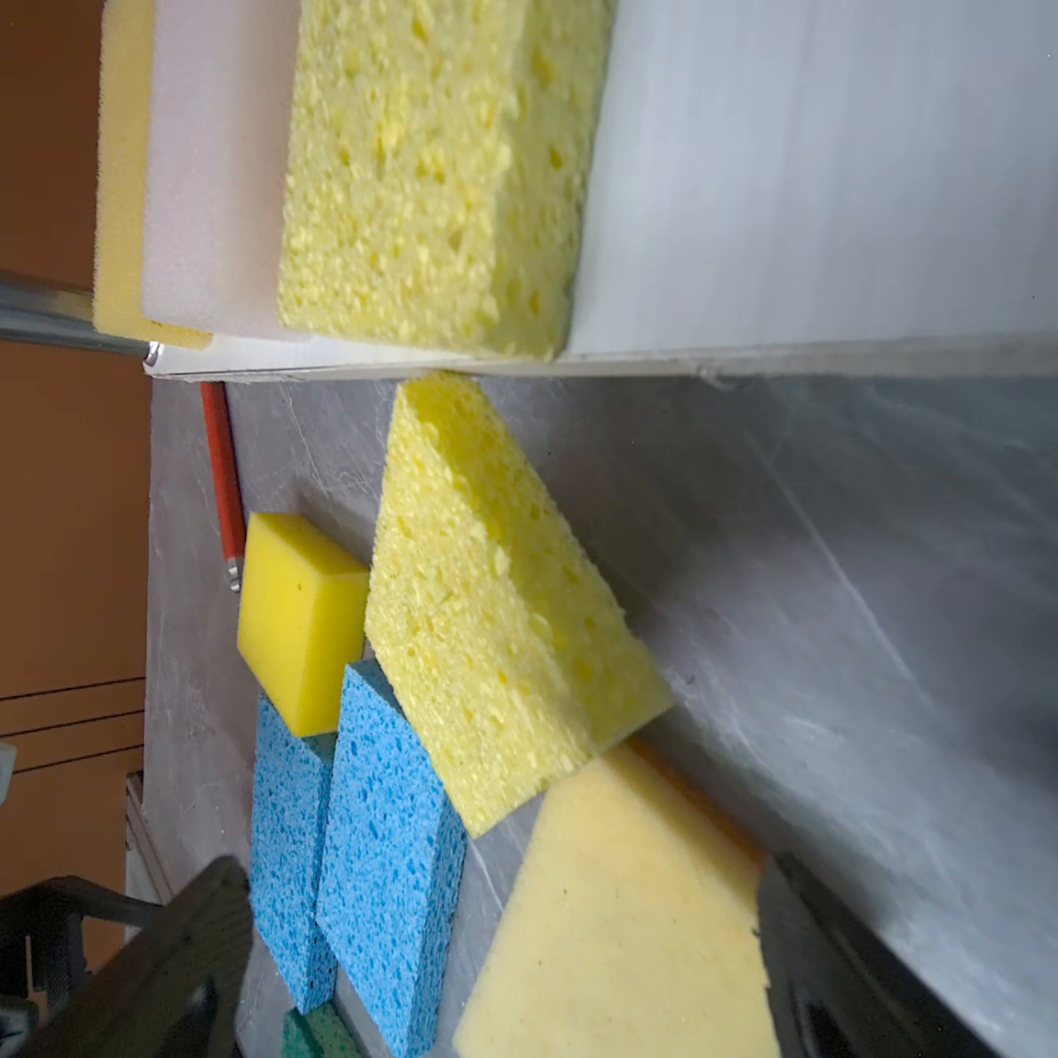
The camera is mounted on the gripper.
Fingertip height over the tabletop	8 cm
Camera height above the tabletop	14 cm
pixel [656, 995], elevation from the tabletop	2 cm
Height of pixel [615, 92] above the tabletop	7 cm
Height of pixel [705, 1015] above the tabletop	2 cm
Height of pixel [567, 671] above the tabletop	6 cm
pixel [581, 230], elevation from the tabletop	7 cm
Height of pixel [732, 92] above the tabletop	7 cm
